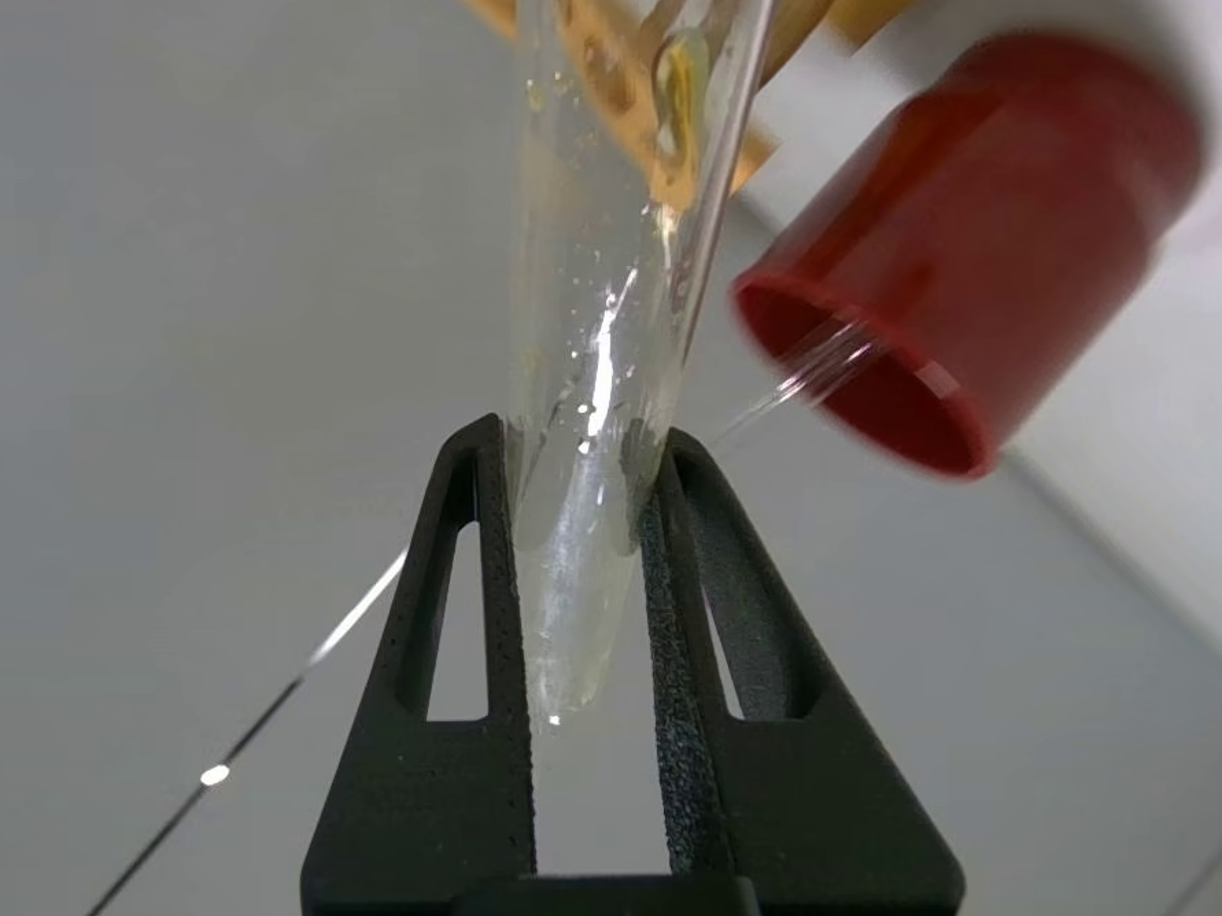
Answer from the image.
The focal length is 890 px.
> Grasp planning: width of the red cup?
Approximately 74 mm
> Camera distance of the red cup?
Approximately 198 mm
